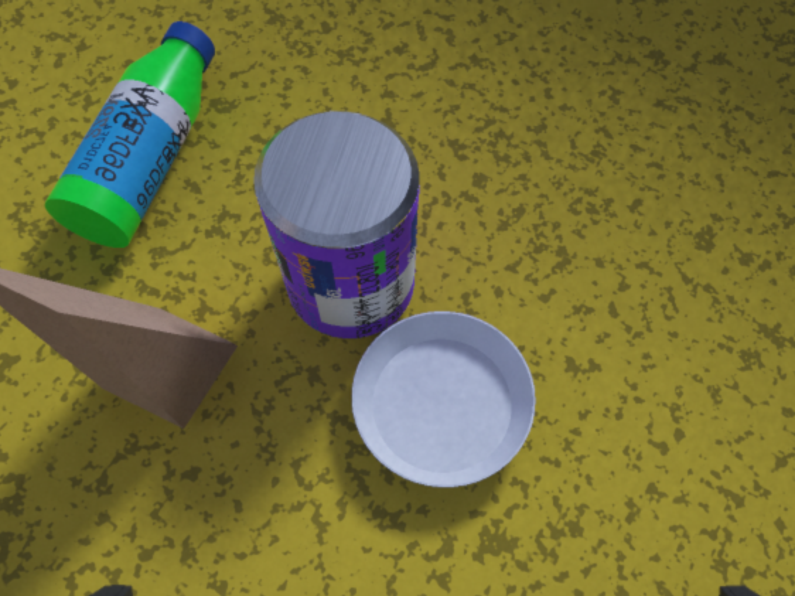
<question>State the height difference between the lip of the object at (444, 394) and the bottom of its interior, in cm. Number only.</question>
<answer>1.5</answer>
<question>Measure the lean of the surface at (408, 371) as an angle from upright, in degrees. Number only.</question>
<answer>90</answer>
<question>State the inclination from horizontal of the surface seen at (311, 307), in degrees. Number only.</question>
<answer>90</answer>
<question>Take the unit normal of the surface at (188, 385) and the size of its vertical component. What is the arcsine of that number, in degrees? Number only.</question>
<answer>0</answer>
